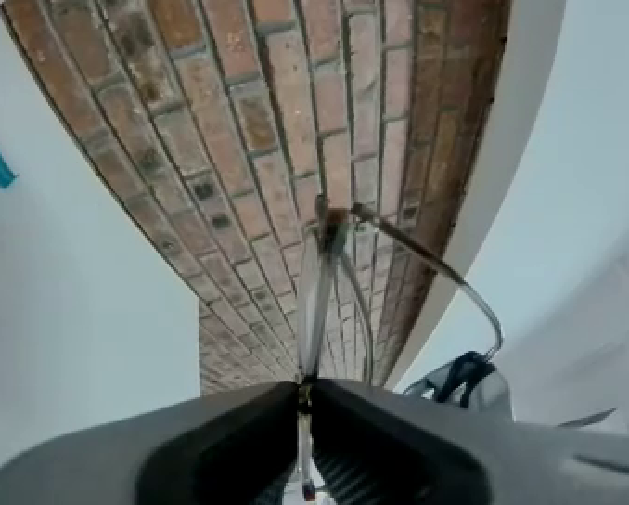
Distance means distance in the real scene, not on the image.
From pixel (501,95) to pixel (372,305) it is 32.2 in.
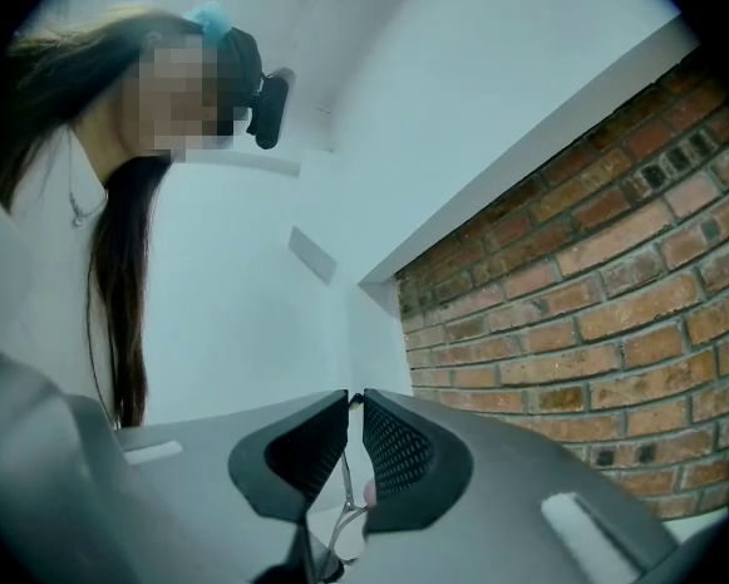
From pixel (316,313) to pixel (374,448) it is 23.2 in.
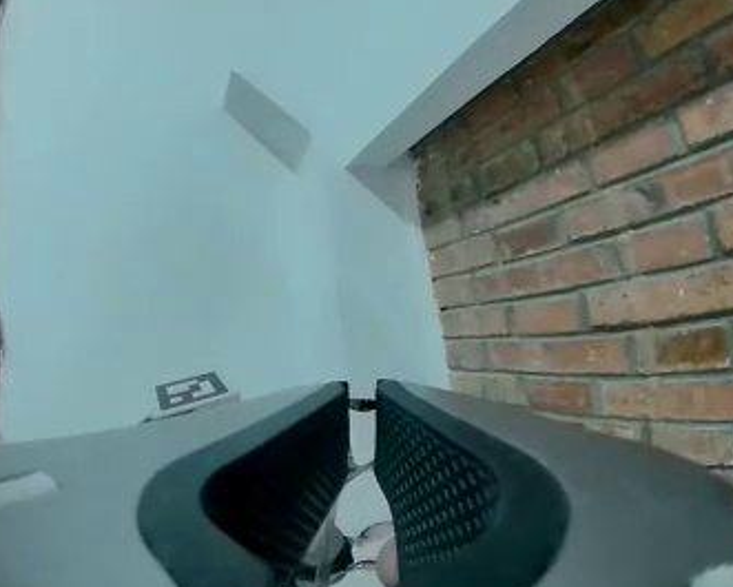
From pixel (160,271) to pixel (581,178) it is 27.8 in.
